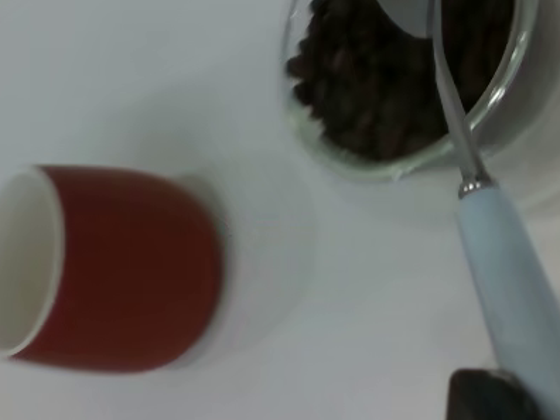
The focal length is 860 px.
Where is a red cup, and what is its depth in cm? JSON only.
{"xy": [99, 260], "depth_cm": 34.0}
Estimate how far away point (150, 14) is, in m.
0.465
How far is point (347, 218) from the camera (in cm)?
34.2
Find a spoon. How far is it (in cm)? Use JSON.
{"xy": [532, 341], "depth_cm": 11.6}
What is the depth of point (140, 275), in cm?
35.2
